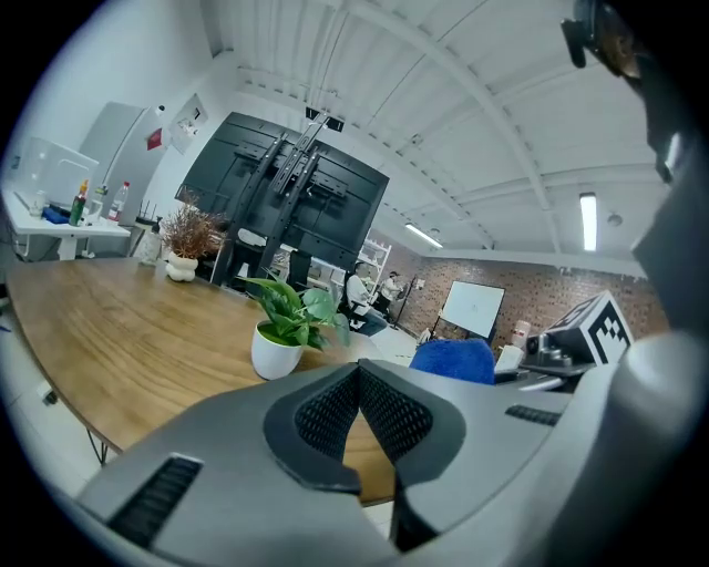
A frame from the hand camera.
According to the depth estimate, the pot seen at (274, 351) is 9.6 inches from the camera.
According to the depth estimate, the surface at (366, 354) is 20.9 inches from the camera.
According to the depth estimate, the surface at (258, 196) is 29.7 inches from the camera.
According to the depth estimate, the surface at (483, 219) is 110.5 inches from the camera.
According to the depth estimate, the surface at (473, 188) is 86.1 inches from the camera.
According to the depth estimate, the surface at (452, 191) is 97.9 inches from the camera.
